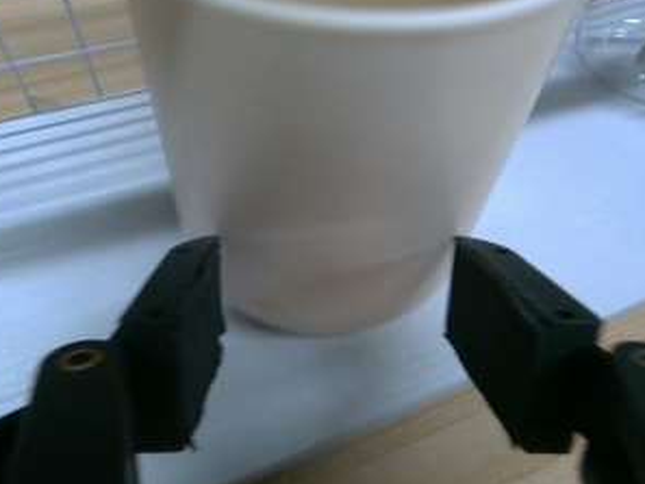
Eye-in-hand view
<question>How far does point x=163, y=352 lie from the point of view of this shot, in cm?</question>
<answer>6.6 cm</answer>
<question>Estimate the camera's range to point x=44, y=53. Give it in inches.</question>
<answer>8.7 in</answer>
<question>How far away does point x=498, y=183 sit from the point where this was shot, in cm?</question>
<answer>17.1 cm</answer>
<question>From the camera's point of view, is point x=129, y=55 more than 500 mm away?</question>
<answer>No</answer>
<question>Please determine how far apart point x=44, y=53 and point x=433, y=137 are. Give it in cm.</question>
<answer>21.7 cm</answer>
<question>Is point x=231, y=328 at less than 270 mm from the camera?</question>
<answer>Yes</answer>
